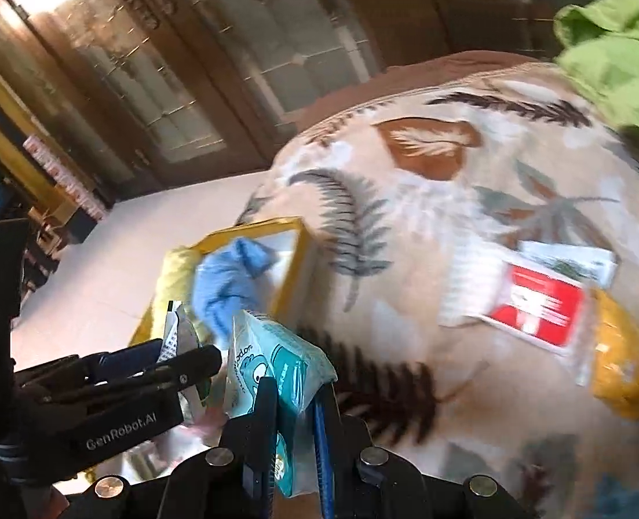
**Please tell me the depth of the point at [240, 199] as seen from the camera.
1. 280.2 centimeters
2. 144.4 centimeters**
2

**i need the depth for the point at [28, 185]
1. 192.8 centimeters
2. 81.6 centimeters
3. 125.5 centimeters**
1

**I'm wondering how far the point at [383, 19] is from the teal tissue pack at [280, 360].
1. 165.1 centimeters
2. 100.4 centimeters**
2

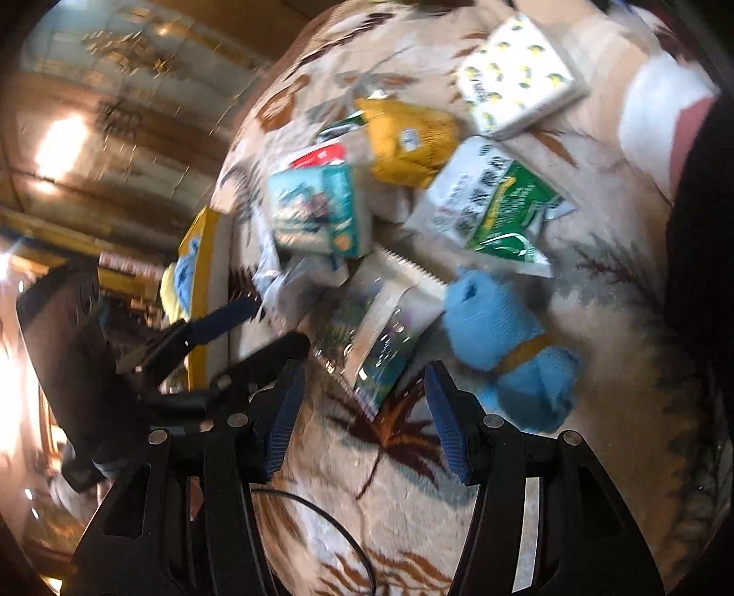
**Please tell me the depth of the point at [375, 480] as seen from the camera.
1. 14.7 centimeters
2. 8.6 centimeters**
1

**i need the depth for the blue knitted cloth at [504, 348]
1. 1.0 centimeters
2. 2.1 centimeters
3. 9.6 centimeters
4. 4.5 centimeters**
3

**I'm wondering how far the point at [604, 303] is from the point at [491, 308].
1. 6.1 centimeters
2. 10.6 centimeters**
1

